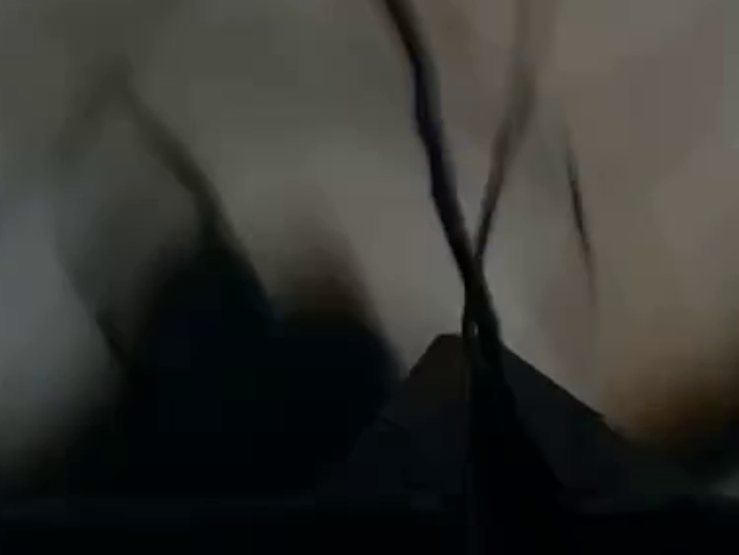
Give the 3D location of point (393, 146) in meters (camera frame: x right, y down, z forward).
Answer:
(0.005, -0.028, 0.133)

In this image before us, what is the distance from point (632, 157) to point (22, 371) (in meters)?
0.149

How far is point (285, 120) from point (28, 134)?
4.5 cm

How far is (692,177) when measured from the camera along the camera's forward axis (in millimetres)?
158

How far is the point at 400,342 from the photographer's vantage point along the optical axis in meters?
0.168

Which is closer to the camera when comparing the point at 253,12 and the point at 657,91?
the point at 253,12

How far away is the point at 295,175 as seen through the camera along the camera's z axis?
5.22 inches

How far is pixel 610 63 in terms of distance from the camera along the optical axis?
13.2 cm

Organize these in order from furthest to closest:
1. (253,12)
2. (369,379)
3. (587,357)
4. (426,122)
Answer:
(587,357)
(369,379)
(426,122)
(253,12)

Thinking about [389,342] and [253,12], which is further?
[389,342]

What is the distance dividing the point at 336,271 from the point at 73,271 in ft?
0.181

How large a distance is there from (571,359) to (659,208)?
5.3 centimetres

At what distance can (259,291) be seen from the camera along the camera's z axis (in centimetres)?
14.7

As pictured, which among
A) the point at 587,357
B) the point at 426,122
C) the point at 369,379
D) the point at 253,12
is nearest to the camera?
the point at 253,12

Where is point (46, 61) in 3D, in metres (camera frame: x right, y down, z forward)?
(-0.054, -0.036, 0.109)

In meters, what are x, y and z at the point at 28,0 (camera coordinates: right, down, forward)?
(-0.054, -0.044, 0.102)

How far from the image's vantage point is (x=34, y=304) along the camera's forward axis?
13.9 centimetres

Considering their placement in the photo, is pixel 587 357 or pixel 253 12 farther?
pixel 587 357

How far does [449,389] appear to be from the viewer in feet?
0.272

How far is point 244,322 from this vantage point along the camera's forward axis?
0.498 feet

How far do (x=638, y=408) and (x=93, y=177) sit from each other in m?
0.176

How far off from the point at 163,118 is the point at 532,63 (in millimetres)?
73

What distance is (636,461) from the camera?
6.4cm
